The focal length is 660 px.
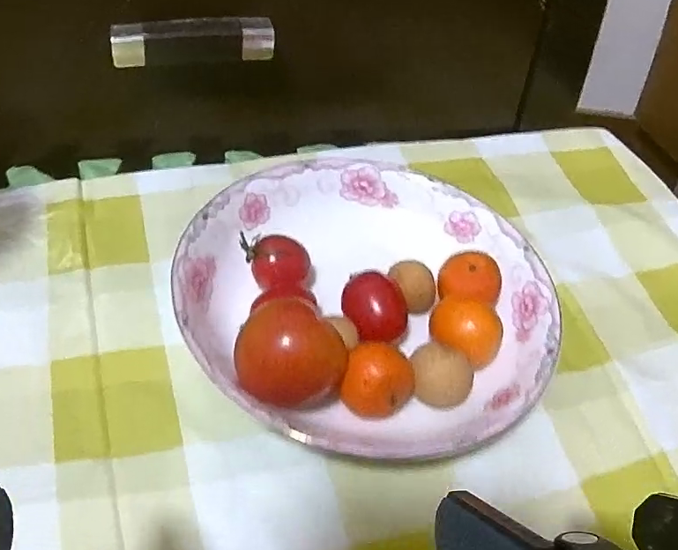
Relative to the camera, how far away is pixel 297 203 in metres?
0.355

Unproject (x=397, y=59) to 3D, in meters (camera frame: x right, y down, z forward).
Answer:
(0.039, -0.135, 0.399)

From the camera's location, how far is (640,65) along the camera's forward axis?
93.5 centimetres

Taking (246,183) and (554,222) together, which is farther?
(554,222)

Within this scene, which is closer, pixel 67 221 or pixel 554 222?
pixel 67 221

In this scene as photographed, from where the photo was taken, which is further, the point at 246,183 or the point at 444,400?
the point at 246,183

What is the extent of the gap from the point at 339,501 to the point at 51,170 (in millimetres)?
270

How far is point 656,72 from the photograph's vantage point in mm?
925

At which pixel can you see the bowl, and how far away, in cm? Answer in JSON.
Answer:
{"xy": [406, 190], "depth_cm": 36.4}

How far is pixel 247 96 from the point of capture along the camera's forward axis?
391mm

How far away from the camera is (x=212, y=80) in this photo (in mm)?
377

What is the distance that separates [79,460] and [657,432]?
0.906ft

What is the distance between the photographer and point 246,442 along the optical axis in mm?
270

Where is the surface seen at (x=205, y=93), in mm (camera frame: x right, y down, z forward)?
(-77, -110, 382)

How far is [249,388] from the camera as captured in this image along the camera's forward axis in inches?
9.92

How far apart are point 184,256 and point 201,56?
125 millimetres

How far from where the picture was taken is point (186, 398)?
28.0cm

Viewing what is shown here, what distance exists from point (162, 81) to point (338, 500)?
0.255m
